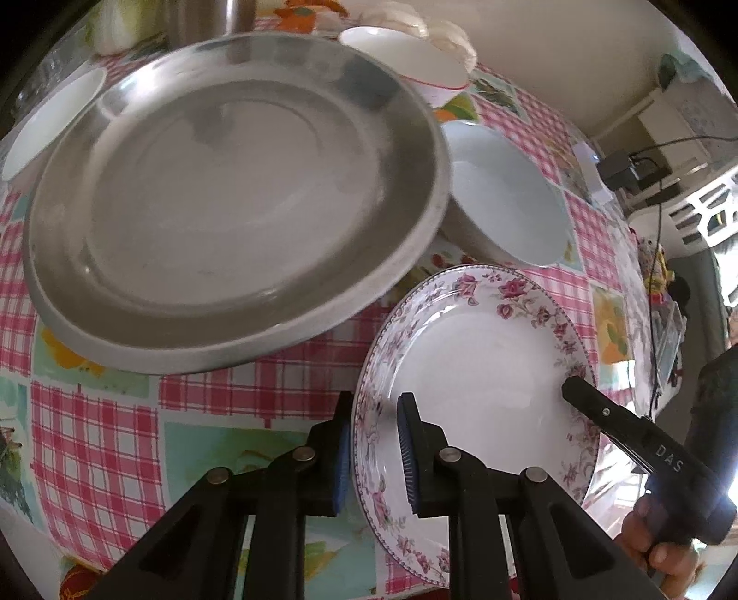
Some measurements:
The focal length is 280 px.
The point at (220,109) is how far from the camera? ~124 millimetres
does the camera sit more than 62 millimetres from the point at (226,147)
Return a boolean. true
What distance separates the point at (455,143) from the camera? ~162 millimetres
